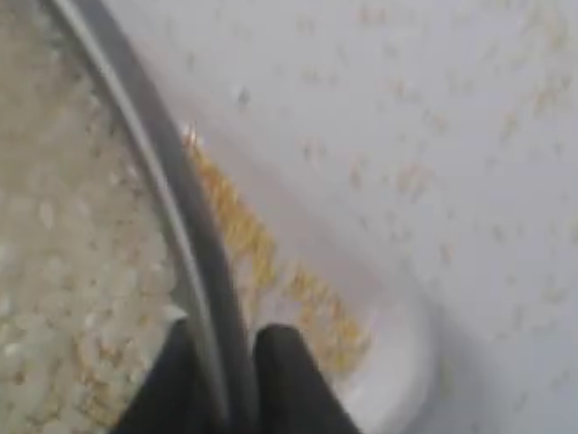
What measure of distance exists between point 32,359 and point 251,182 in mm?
107

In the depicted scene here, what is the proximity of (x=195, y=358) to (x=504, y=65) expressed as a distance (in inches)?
6.01

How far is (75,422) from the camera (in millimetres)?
130

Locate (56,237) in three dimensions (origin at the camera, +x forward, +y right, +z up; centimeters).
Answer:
(13.1, -3.6, -0.3)

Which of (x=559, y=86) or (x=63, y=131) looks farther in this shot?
(x=559, y=86)

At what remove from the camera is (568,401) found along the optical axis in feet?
0.744

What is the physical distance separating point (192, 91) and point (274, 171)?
32mm

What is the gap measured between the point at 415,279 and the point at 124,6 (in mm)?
110

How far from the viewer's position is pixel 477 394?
227 mm

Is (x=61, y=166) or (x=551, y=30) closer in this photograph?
(x=61, y=166)

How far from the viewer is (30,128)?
0.131 m

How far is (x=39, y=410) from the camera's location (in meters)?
0.130

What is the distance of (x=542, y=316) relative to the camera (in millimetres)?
229

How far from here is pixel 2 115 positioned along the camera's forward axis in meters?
0.132

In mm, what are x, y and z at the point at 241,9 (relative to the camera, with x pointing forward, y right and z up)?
(237, -13, 58)

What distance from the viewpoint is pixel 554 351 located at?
22.8cm

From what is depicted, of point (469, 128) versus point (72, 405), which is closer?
point (72, 405)

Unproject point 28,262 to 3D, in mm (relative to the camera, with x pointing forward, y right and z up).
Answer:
(131, -40, -7)

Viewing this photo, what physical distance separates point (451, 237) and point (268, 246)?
0.048 metres

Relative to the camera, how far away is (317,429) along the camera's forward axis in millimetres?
96

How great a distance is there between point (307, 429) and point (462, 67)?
0.159m
